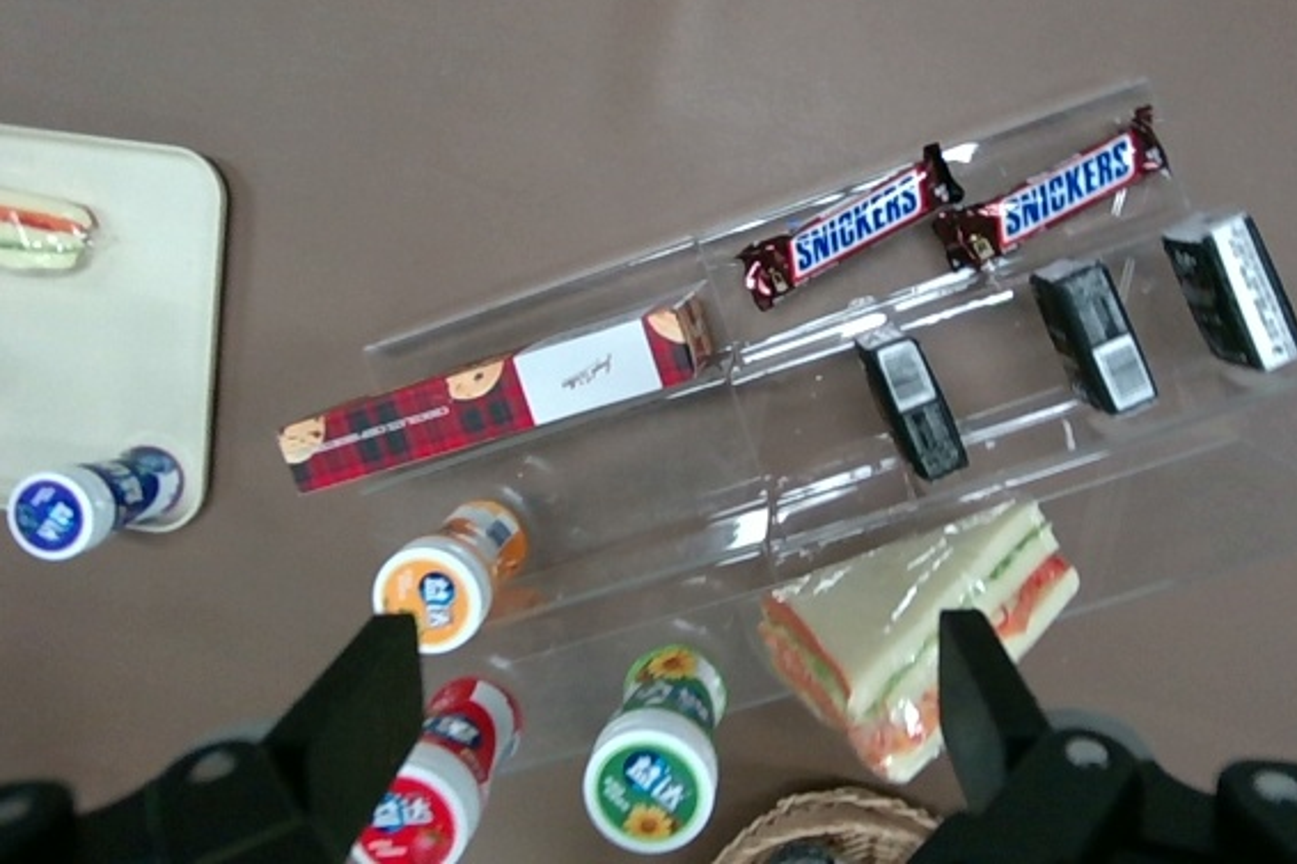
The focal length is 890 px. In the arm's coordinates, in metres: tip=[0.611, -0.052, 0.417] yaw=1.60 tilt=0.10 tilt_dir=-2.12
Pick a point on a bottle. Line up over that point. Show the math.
Bottle: pixel (649, 784)
Spot straight below the gripper: (789, 350)
Error right in the image ≈ -0.051 m
Error up in the image ≈ -0.155 m
Image right, in the arm's axes = (cos(yaw), sin(yaw)) = (cos(1.60), sin(1.60)) = (-0.029, 1.000)
Image up, in the arm's axes = (-sin(yaw), cos(yaw)) = (-1.000, -0.029)
Move = error right · image right + error up · image up = -0.051 · (-0.029, 1.000) + (-0.155) · (-1.000, -0.029) = (0.156, -0.047) m
Goal = tip + move = (0.611, -0.052) + (0.156, -0.047) = (0.767, -0.099) m
Length of the move = √(0.156² + (-0.047)²) = 0.163 m
Already lined up (within 0.02 m)? 0.163 ≥ 0.02, so no
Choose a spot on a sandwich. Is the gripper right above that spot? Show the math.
Sandwich: pixel (849, 633)
Spot straight below the gripper: (789, 350)
Error right in the image ≈ 0.032 m
Error up in the image ≈ -0.092 m
Image right, in the arm's axes = (cos(yaw), sin(yaw)) = (cos(1.60), sin(1.60)) = (-0.029, 1.000)
Image up, in the arm's axes = (-sin(yaw), cos(yaw)) = (-1.000, -0.029)
Move = error right · image right + error up · image up = 0.032 · (-0.029, 1.000) + (-0.092) · (-1.000, -0.029) = (0.091, 0.035) m
Goal = tip + move = (0.611, -0.052) + (0.091, 0.035) = (0.702, -0.017) m
Length of the move = √(0.091² + 0.035²) = 0.097 m
Lined up (within 0.02 m)? 0.097 ≥ 0.02, so no
